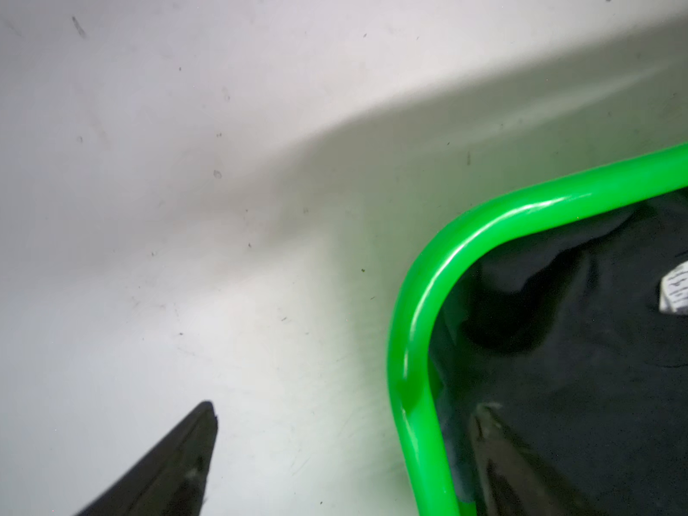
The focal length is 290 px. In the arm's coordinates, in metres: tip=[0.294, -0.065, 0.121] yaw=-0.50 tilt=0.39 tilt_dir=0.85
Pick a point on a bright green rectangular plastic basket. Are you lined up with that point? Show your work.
Bright green rectangular plastic basket: at (579, 196)
Spot straight below the gripper: (334, 315)
Offset right in the image ≈ 0.092 m
Offset up in the image ≈ 0.070 m
Image right, in the arm's axes = (cos(yaw), sin(yaw)) = (cos(-0.50), sin(-0.50)) = (0.878, -0.479)
Image up, in the arm's axes = (-sin(yaw), cos(yaw)) = (0.479, 0.878)
Move = offset right × image right + offset up × image up = 0.092 × (0.878, -0.479) + 0.070 × (0.479, 0.878) = (0.114, 0.017) m
Target = tip + move = (0.294, -0.065) + (0.114, 0.017) = (0.408, -0.048) m
Distance to move = √(0.114² + 0.017²) = 0.115 m
Lined up (within 0.02 m)? 0.115 ≥ 0.02, so no
